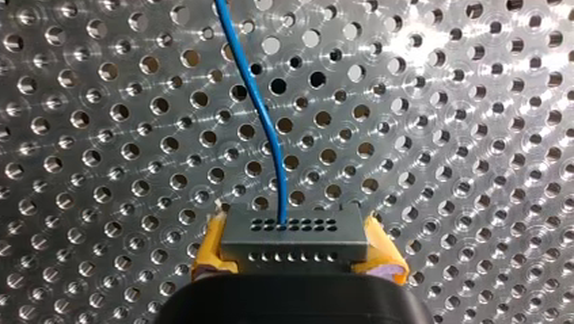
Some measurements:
How far is pixel (486, 141) from me, looking through this camera (cm)? Answer: 21.7
I want to know how far pixel (8, 80) is from pixel (14, 236). (in cm) Answer: 8.2
What depth would a depth sensor at the camera report for pixel (8, 80) (cm)? Answer: 20.0
camera to pixel (235, 110) distance pls
(in cm) Answer: 20.8
Can you estimate how far pixel (333, 90) is from pixel (486, 141) (cm)? Answer: 8.7
